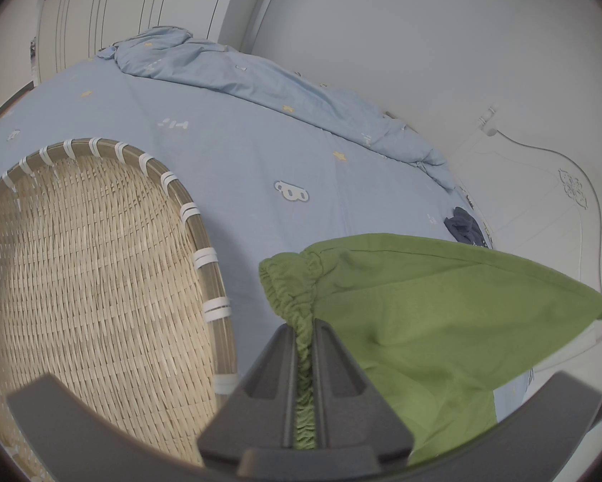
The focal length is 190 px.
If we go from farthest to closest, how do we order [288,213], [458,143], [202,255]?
1. [458,143]
2. [288,213]
3. [202,255]

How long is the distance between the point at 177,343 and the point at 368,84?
64.54 inches

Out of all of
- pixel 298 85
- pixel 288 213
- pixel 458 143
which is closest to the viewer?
pixel 288 213

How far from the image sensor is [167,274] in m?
0.124

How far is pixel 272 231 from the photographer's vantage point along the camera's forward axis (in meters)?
0.206

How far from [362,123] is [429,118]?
1.363m

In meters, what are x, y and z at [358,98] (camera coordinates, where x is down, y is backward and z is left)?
(-0.553, -0.583, -0.224)

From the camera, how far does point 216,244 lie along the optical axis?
0.563 feet

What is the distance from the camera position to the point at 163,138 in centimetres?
20.3

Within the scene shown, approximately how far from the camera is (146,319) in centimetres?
11.1

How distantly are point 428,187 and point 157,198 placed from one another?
0.741 m

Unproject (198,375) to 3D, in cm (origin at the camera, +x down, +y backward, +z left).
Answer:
(9.2, -10.0, 6.9)

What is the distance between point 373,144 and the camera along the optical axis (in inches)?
18.75

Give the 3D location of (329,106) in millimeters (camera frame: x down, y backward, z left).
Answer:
(-368, -432, -79)

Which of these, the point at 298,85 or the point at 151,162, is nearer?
the point at 151,162

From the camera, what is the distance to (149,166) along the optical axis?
0.094 m

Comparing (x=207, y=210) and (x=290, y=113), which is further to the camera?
(x=290, y=113)

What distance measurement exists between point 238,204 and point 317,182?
138 millimetres

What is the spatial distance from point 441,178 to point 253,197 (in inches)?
32.88

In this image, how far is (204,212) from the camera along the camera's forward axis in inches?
7.14

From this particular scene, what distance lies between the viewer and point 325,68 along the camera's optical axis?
96.6 centimetres

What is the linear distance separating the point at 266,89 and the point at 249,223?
38.8cm

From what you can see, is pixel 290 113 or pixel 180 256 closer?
pixel 180 256
